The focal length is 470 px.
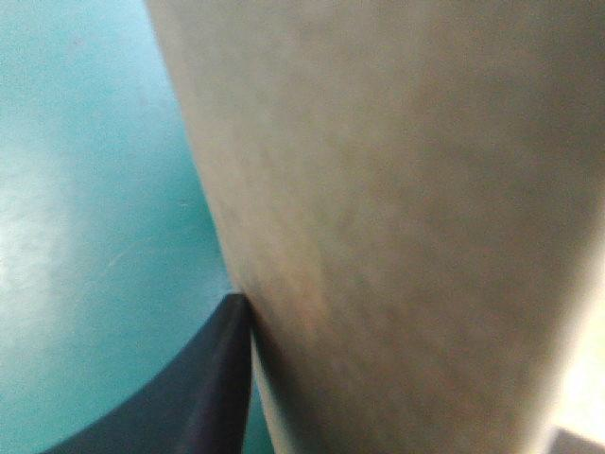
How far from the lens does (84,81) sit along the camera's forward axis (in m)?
0.203

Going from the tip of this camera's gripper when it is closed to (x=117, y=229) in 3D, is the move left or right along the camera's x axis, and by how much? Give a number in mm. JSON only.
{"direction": "left", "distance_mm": 84}

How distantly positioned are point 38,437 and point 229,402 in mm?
187

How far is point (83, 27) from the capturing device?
200 mm

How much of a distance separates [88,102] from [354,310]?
0.180m

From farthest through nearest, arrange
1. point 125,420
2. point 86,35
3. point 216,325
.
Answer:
point 86,35, point 216,325, point 125,420

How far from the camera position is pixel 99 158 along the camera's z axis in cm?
20.8

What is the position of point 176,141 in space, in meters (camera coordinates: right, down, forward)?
(-0.055, -0.028, 0.212)

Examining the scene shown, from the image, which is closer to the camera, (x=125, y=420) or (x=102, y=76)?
(x=125, y=420)

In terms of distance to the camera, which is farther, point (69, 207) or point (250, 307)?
point (69, 207)

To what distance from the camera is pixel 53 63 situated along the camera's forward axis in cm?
20.0

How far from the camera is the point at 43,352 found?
0.214m

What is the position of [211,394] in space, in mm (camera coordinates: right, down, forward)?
(-14, 30, 75)

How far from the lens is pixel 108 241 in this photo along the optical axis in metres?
0.213

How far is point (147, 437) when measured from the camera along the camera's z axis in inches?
2.44

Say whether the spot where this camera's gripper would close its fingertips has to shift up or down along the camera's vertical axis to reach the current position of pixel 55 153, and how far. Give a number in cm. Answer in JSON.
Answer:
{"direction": "up", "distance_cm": 5.3}

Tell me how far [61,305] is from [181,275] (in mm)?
53

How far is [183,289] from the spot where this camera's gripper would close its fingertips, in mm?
117

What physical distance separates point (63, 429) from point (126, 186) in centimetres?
12.1

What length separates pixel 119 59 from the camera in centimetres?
20.4

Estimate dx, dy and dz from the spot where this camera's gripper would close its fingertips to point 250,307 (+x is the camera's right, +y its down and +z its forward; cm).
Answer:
(-1.3, -0.7, -0.9)

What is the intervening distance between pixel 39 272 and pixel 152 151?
73mm

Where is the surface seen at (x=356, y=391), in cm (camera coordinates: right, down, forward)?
(0.9, 2.9, 7.4)

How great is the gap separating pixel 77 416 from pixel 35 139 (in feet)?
0.430

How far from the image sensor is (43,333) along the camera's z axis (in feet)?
0.698

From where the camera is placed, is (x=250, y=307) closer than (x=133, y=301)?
Yes

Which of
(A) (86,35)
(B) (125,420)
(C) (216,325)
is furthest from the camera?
(A) (86,35)
